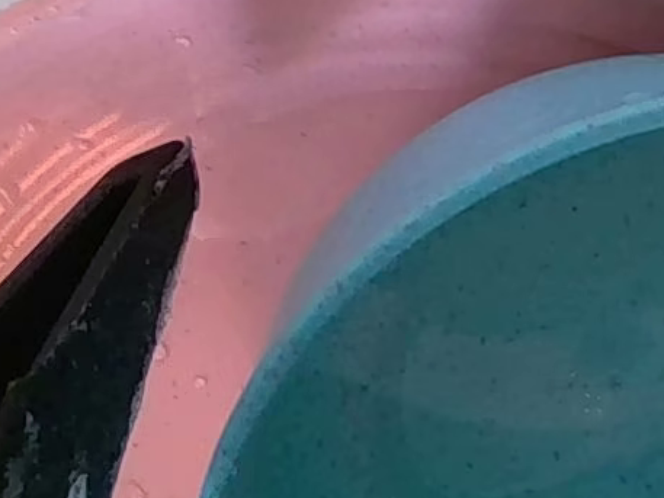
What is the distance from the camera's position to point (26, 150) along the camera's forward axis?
0.139m

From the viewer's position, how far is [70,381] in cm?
9.2

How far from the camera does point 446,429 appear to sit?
141 millimetres

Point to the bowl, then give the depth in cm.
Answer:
(596, 420), 14.2 cm

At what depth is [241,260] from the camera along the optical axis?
0.147 metres

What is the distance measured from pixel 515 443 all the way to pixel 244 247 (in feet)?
0.168

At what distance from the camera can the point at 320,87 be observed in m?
0.138

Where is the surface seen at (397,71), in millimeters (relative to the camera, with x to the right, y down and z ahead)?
(10, -26, 136)

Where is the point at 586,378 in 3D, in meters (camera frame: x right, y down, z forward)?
(0.039, 0.020, 0.140)

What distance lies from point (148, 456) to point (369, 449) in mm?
39

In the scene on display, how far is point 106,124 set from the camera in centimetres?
13.9

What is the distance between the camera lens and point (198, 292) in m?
0.149

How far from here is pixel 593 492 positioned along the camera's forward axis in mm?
145
